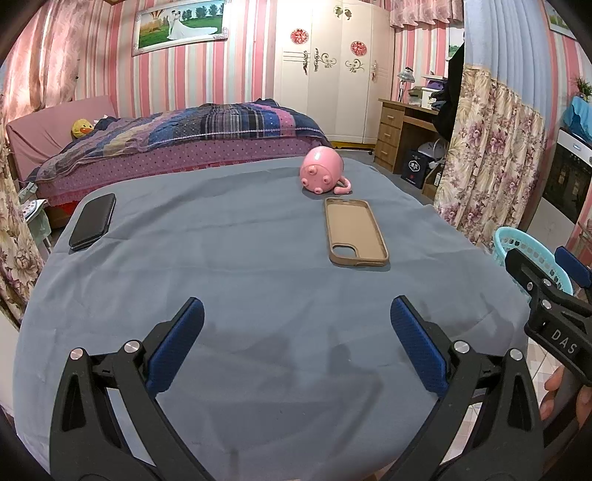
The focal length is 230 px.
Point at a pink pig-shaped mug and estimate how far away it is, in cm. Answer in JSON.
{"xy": [321, 174], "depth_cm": 38.3}
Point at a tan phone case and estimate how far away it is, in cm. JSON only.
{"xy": [355, 231], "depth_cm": 31.0}
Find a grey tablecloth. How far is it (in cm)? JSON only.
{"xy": [241, 281], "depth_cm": 23.0}
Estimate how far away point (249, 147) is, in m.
1.16
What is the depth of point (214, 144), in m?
1.10
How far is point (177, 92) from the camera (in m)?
2.28
